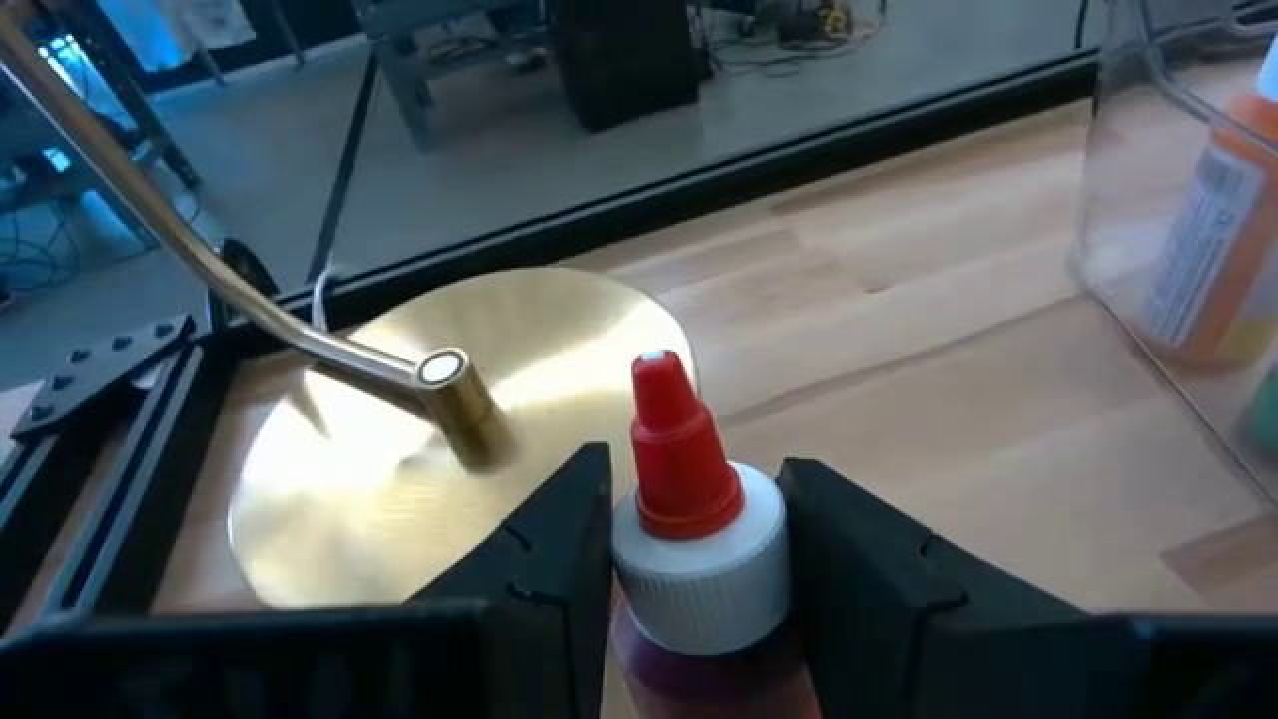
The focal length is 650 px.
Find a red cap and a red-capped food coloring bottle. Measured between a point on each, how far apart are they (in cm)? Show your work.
Red cap: at (689, 502), depth ≈ 8.8 cm
Red-capped food coloring bottle: at (703, 638), depth ≈ 9.0 cm
Gap in the image plane ≈ 1.9 cm
Depth gap = 9.0 - 8.8 = 0.2 cm
Straight-line distance = √(gap in the image plane² + depth gap²) = √(1.9² + 0.2²) = 1.9 cm
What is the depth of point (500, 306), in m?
0.26
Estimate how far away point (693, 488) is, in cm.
8.8
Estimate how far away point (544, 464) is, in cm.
19.6
